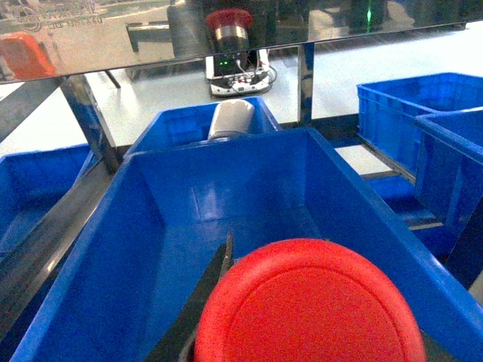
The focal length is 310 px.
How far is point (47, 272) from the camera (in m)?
0.597
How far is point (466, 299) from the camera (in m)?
0.229
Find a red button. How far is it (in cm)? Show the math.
Location: (309, 301)
Opposite edges: (207, 300), (404, 300)
Apparent size = 404 - 207 = 197 px
Real size ≈ 4.1 cm
Distance = focal length * real size / apparent size = 310 * 4.1 / 197 = 6.5 cm
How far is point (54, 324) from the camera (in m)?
0.260
